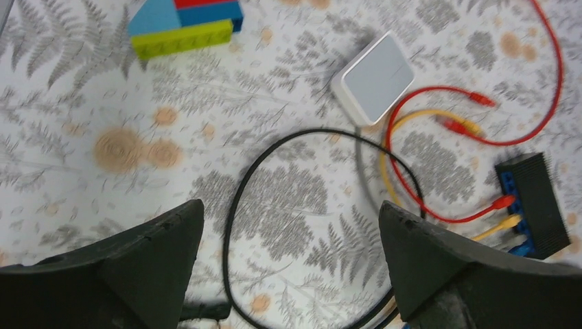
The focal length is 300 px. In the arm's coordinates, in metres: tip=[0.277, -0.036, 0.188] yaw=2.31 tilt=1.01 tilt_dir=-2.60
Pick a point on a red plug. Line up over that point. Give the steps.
Red plug: pixel (478, 97)
Spot straight below the gripper: (241, 201)
Error right in the picture ≈ 0.326 m
Error up in the picture ≈ 0.145 m
Picture right, in the arm's axes = (cos(yaw), sin(yaw)) = (cos(2.31), sin(2.31)) = (-0.674, 0.739)
Picture up, in the arm's axes = (-sin(yaw), cos(yaw)) = (-0.739, -0.674)
Move = error right × picture right + error up × picture up = 0.326 × (-0.674, 0.739) + 0.145 × (-0.739, -0.674) = (-0.327, 0.143) m
Target = tip + move = (0.277, -0.036) + (-0.327, 0.143) = (-0.050, 0.107) m
Distance to move = √((-0.327)² + 0.143²) = 0.357 m
Already lined up (within 0.02 m)? 0.357 ≥ 0.02, so no
